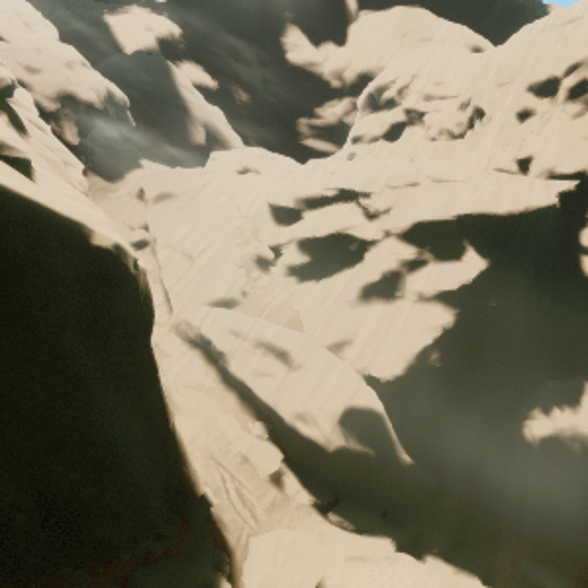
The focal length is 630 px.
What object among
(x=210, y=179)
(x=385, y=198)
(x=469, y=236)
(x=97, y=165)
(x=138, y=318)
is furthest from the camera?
(x=97, y=165)

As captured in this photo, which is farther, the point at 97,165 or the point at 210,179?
the point at 97,165

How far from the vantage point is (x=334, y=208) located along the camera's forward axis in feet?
131

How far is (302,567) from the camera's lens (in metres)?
26.0

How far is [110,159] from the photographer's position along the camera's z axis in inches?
2324

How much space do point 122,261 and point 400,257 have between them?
64.1ft

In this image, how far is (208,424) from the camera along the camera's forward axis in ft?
107

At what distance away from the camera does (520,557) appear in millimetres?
33416

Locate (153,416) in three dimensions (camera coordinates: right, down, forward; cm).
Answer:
(-402, 367, 2079)

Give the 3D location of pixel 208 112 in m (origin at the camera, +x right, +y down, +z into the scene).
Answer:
(-9.63, -22.12, 78.52)

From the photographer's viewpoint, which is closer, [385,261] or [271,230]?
[385,261]

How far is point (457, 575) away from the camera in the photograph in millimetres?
31187

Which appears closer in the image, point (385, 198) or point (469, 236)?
point (469, 236)

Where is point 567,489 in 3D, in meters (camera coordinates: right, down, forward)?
(14.69, 10.49, 32.02)

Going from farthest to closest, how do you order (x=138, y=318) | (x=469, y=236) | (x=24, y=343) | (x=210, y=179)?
1. (x=210, y=179)
2. (x=469, y=236)
3. (x=138, y=318)
4. (x=24, y=343)

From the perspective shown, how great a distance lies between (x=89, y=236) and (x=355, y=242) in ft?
72.4

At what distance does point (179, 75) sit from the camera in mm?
80172

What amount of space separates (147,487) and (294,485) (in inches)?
525

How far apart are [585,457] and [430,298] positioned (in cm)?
1168

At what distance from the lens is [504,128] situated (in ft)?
143

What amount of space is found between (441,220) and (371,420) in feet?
38.0

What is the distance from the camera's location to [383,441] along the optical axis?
1272 inches

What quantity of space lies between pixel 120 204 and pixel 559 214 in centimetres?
3179
